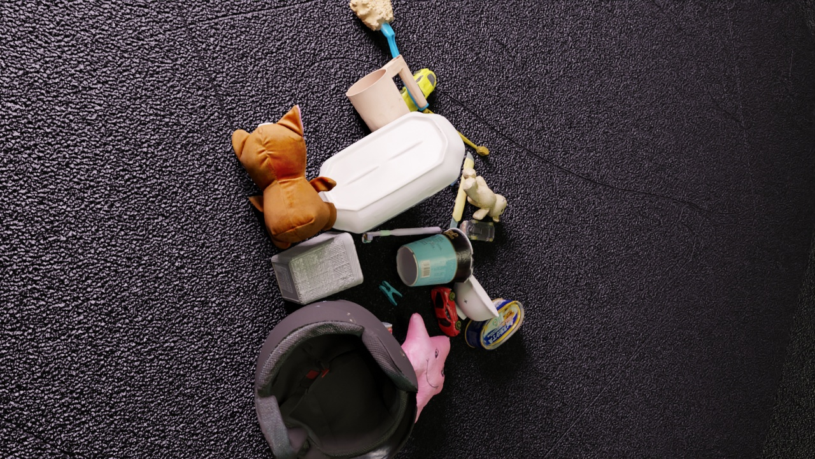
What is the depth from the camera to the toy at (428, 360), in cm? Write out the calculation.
Edges: (416, 313), (415, 422)
Physical size across the view ≈ 20.7 cm
Apparent size = sqrt((416 - 415)^2 + (422 - 313)^2) = 109 px
Focal length ≈ 580 px
Distance = focal length * physical size / apparent size = 580 * 20.7 / 109 = 110.1 cm
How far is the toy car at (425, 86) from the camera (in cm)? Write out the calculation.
Edges: (433, 71), (406, 104)
Physical size across the view ≈ 8.2 cm
Apparent size = sqrt((433 - 406)^2 + (104 - 71)^2) = 43 px
Distance = focal length * physical size / apparent size = 580 * 8.2 / 43 = 110.6 cm
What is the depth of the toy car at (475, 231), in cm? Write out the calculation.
Edges: (459, 228), (495, 232)
Physical size across the view ≈ 7.6 cm
Apparent size = sqrt((495 - 459)^2 + (232 - 228)^2) = 36 px
Distance = focal length * physical size / apparent size = 580 * 7.6 / 36 = 122.4 cm
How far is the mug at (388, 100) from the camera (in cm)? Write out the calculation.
Edges: (357, 111), (414, 80)
Physical size across the view ≈ 11.7 cm
Apparent size = sqrt((414 - 357)^2 + (111 - 80)^2) = 65 px
Distance = focal length * physical size / apparent size = 580 * 11.7 / 65 = 104.4 cm
